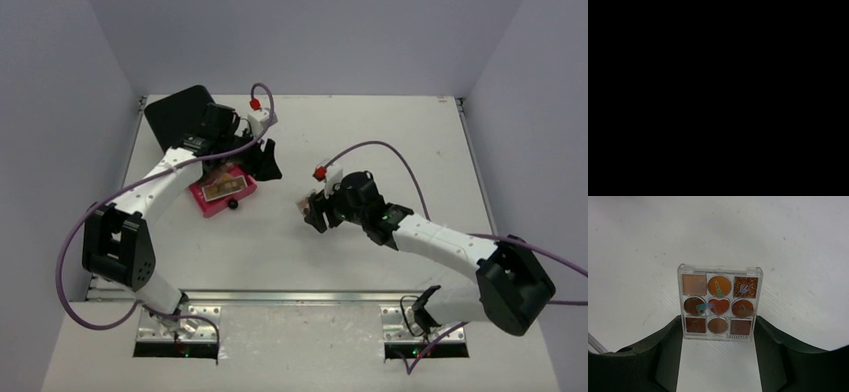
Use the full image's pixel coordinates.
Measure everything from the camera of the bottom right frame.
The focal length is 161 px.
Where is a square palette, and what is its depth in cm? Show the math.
Pixel: (719, 303)
Opposite edges: (680, 301), (758, 304)
Apparent size = √((758 - 680)² + (304 - 301)²) = 78 px
Real size ≈ 6.5 cm
Distance from the camera = focal length × real size / apparent size = 161 × 6.5 / 78 = 13.4 cm
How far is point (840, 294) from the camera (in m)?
0.219
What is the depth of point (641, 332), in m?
0.258
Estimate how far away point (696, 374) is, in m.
0.242
